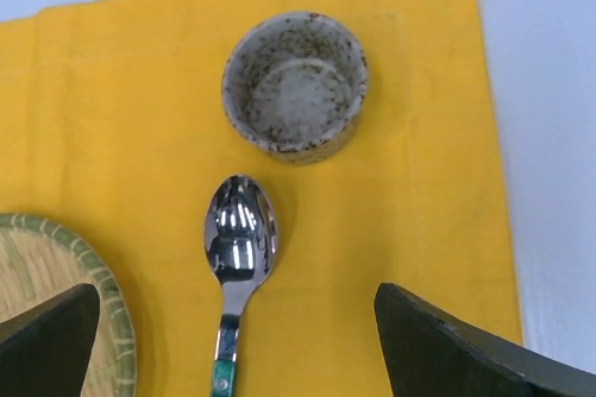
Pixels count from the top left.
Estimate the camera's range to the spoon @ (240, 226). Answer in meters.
0.240m, roughly.

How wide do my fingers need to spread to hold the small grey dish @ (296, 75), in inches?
2.8in, roughly.

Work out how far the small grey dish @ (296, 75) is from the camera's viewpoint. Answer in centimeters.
The camera is 26.2cm from the small grey dish @ (296, 75).

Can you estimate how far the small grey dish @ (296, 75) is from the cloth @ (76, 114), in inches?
About 5.7in.

